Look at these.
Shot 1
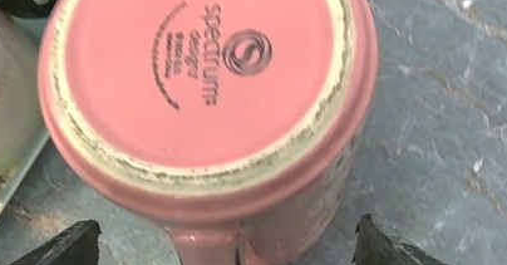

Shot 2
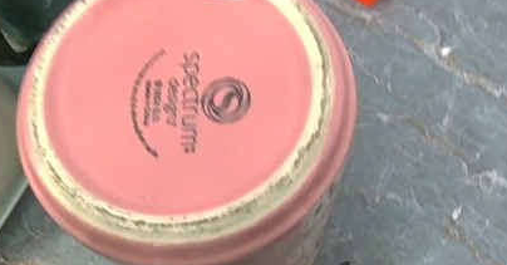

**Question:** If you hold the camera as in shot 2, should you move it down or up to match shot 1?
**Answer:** down

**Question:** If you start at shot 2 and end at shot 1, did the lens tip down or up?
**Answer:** down

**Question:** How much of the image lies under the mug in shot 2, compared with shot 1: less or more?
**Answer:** less

